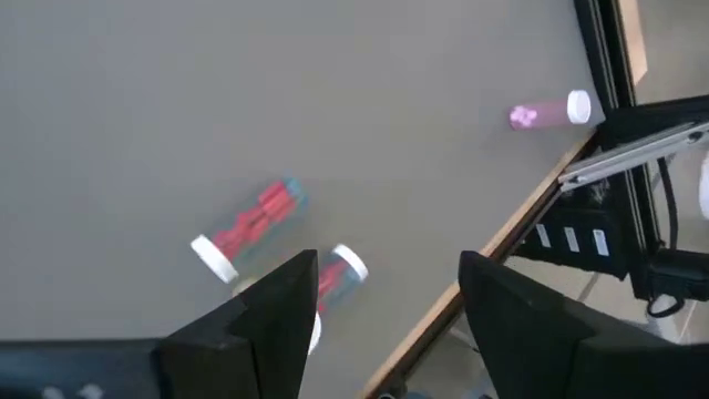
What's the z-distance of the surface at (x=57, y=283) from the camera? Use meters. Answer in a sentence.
I'd say 0.158 m.
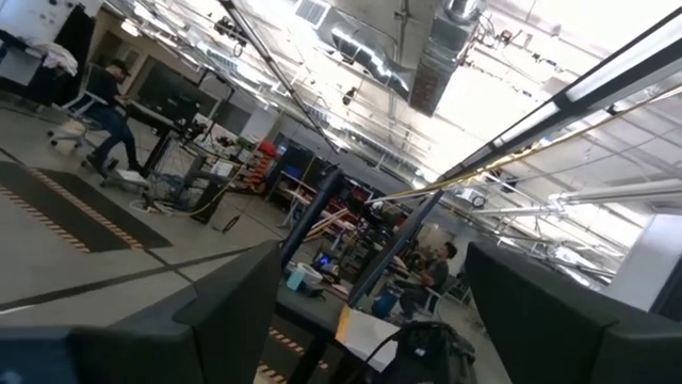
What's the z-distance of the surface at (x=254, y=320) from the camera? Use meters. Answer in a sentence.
I'd say 0.082 m.
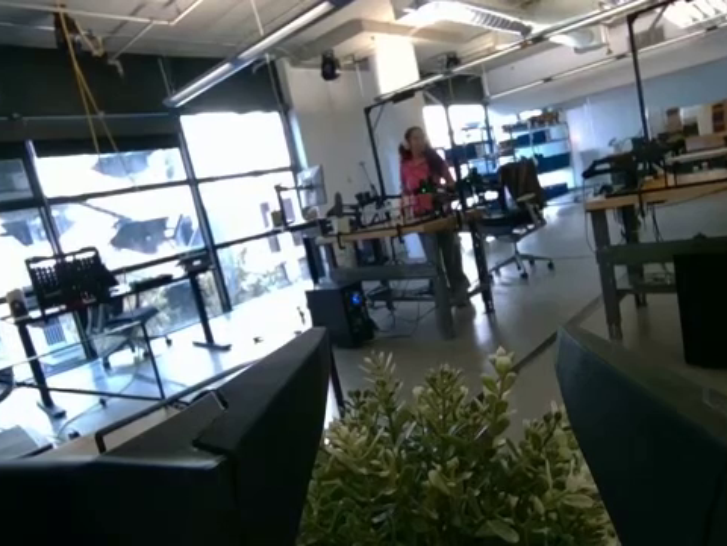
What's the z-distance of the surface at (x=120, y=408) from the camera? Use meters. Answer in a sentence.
I'd say 2.913 m.
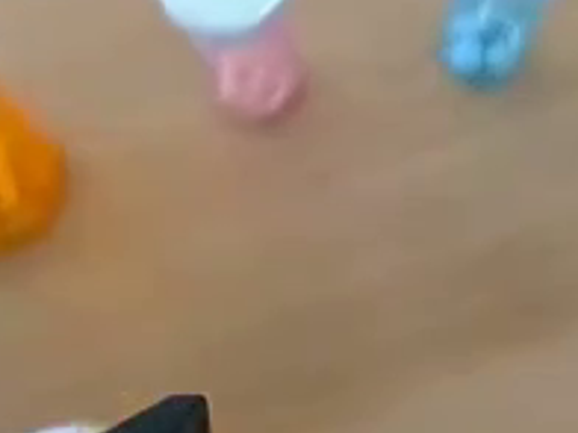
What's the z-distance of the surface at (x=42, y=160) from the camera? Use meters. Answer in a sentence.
I'd say 0.244 m.
